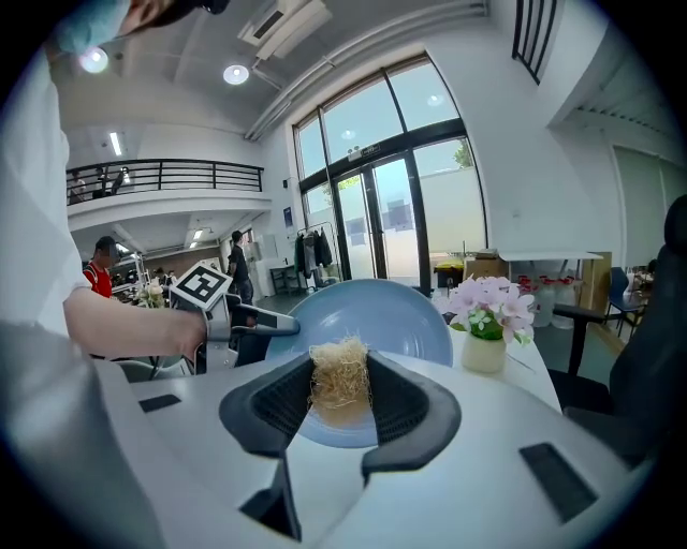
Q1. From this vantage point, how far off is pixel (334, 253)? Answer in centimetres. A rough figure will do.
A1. 338

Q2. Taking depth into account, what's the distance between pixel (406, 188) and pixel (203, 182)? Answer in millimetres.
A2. 4300

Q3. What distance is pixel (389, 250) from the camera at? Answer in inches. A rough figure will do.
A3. 109

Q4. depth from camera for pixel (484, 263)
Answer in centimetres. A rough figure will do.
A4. 148

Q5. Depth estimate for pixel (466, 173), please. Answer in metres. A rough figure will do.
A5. 1.77

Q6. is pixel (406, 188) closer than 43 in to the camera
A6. no

